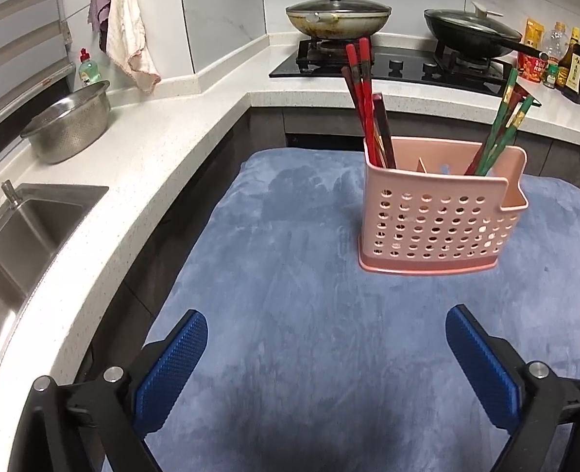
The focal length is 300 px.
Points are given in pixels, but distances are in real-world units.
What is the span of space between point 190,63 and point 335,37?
0.409 metres

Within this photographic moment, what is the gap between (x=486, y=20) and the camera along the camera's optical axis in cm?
56.3

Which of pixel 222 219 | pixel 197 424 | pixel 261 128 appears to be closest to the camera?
pixel 197 424

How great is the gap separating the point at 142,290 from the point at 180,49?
57.4 centimetres

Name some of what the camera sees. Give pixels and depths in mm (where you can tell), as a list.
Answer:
- blue plush cloth (314, 344): 296 mm
- pink perforated utensil holder (442, 208): 261 mm
- white countertop (138, 159): 483 mm
- sink (8, 246)
- steel colander (67, 121)

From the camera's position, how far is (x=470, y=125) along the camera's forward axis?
1.888 ft

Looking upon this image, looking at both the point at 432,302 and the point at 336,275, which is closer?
the point at 432,302

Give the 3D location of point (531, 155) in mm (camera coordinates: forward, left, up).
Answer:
(571, -626, 205)

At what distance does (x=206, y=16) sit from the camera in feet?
2.032

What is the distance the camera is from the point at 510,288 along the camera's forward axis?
0.294 m

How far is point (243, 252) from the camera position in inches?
15.34

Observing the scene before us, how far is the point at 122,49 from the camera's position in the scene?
1.814ft

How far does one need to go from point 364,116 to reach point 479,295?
245mm

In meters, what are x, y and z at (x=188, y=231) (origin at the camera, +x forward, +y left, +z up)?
(0.516, 0.183, 0.007)

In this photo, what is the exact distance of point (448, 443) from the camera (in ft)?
0.657

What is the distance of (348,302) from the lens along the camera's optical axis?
323 millimetres

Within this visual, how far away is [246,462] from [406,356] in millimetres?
191

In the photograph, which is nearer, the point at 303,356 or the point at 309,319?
the point at 303,356
